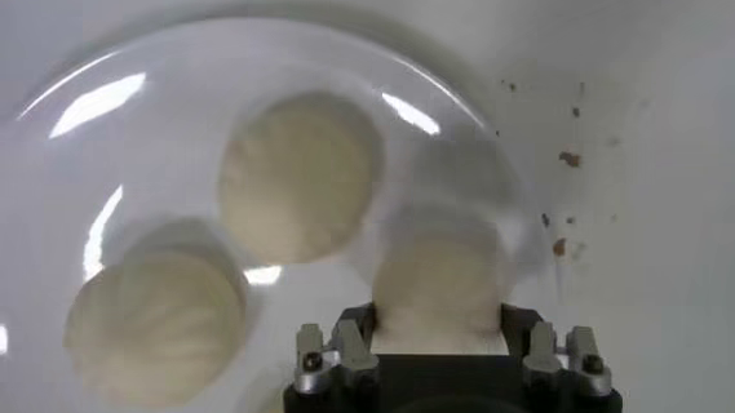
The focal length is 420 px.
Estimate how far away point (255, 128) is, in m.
0.243
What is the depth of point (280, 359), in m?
0.276
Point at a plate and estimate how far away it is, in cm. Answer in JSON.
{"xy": [76, 100], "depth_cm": 22.5}
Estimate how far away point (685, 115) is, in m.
0.303
